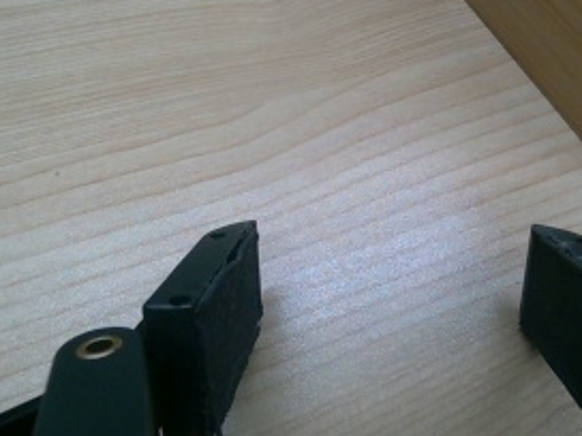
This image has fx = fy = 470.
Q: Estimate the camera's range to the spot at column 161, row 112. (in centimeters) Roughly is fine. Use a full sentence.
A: The camera is separated from the spot at column 161, row 112 by 15 cm.
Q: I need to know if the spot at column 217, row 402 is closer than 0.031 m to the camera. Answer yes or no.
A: no
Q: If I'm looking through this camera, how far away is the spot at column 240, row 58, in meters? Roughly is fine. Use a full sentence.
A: The spot at column 240, row 58 has a depth from the camera of 0.16 m.
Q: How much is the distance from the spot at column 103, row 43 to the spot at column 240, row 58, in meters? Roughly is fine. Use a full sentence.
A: The vector from the spot at column 103, row 43 to the spot at column 240, row 58 has a length of 0.05 m.
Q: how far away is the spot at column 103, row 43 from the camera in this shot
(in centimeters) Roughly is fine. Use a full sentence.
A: The spot at column 103, row 43 sits 17 cm from the camera.
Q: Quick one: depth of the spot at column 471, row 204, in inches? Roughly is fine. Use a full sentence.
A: From where the picture was taken, the spot at column 471, row 204 is about 5 in away.
